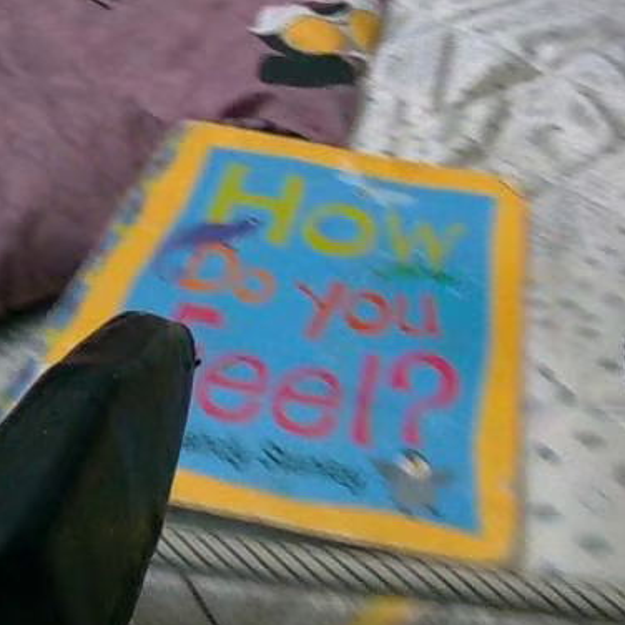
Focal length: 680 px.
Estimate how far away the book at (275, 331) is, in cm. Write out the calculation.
Actual size ≈ 17.0 cm
Endpoints: (67, 293), (518, 376)
Size in pixels = √((518 − 67)² + (376 − 293)²) = 459 px
Depth = focal length × actual size ÷ size in pixels = 680 × 17.0 ÷ 459 = 25.2 cm
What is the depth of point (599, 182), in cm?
34.3
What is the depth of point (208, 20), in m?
0.44
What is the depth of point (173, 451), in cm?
9.7
